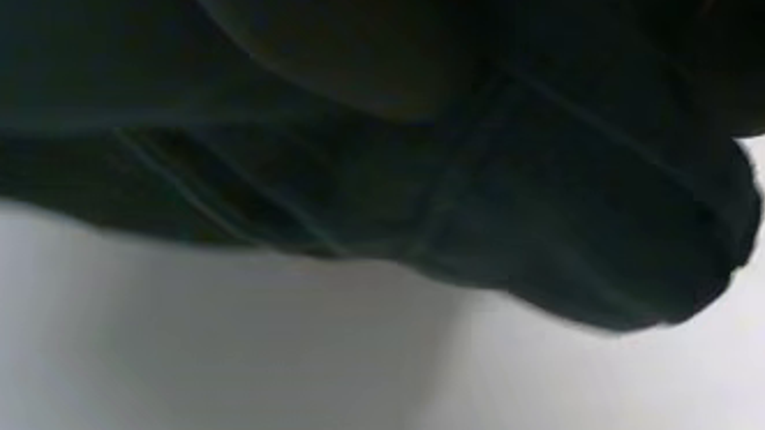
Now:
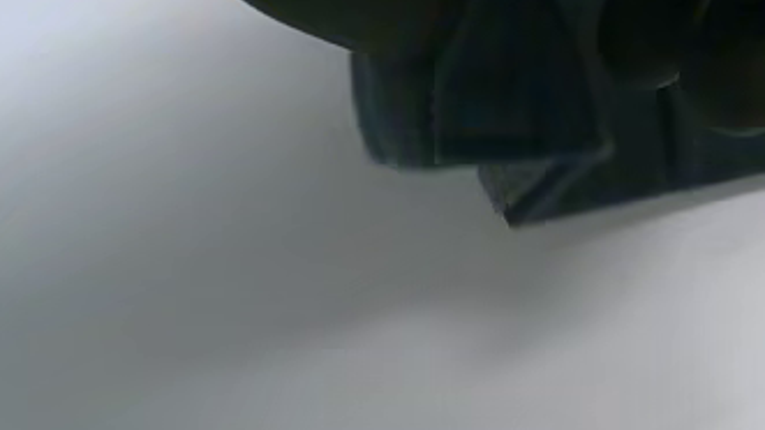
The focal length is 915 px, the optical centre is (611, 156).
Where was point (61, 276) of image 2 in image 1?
out of view
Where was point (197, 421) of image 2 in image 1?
out of view
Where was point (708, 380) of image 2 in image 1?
out of view
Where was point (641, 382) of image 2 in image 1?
out of view
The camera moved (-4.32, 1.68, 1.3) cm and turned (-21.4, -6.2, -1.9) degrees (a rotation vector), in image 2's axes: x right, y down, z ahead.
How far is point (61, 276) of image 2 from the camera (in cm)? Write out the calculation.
In image 1: out of view, so can't triangulate
Depth ~ 18.3 cm
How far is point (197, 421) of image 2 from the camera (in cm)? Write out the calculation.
In image 1: out of view, so can't triangulate
Depth ~ 18.7 cm
